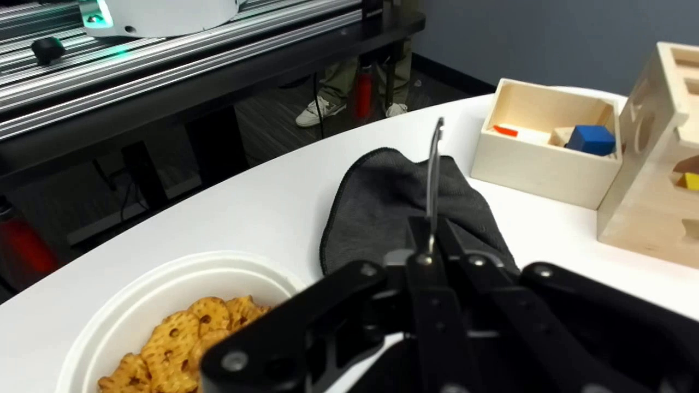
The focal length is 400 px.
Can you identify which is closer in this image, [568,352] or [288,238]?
[568,352]

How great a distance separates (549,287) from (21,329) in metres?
0.387

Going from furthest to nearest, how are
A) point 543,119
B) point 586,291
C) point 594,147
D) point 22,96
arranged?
point 543,119 → point 594,147 → point 22,96 → point 586,291

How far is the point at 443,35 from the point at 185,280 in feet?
6.880

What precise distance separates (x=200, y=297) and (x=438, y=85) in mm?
2106

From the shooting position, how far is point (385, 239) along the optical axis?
0.346m

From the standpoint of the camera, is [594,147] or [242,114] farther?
[242,114]

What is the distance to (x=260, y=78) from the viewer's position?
0.431m

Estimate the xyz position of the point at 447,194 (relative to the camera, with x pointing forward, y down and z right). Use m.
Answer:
(0.362, -0.003, 0.086)

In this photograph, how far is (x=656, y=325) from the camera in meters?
0.097

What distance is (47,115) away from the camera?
1.173ft

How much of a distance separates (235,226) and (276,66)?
0.188 m

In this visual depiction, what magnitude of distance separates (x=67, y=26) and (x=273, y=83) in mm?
240

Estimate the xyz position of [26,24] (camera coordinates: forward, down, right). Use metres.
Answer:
(0.456, -0.197, -0.371)

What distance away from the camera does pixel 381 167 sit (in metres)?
0.366

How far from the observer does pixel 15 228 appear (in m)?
0.405

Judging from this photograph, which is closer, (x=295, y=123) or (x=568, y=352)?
(x=568, y=352)

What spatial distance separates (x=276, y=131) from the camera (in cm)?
192.5

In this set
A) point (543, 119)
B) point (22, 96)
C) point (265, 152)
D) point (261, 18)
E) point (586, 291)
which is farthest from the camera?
point (265, 152)

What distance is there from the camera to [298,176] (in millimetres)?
458

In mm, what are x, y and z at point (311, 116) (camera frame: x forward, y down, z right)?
(1933, -394, -200)

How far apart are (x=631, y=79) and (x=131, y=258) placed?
1.745 m

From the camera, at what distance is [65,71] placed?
14.09 inches
